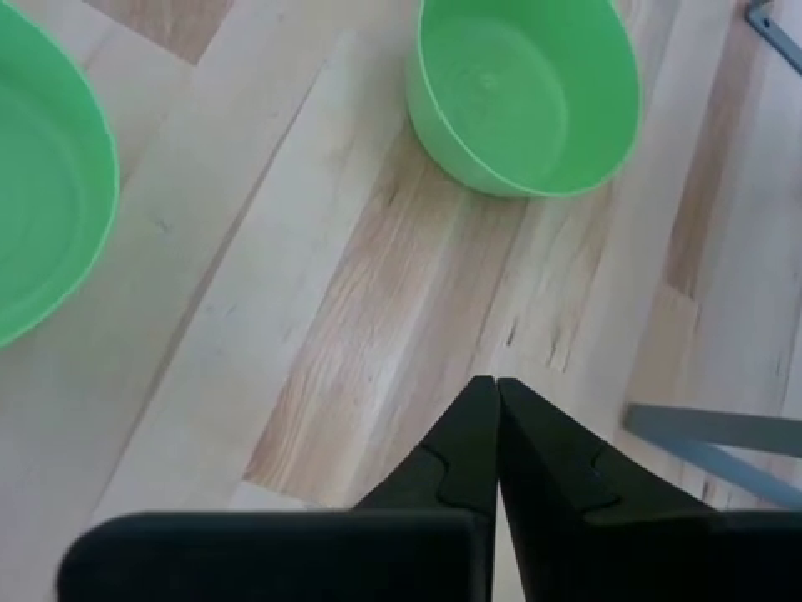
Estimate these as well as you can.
[INFO] finger-to-plain green bowl seen at (12,158) gap: 19.9 centimeters
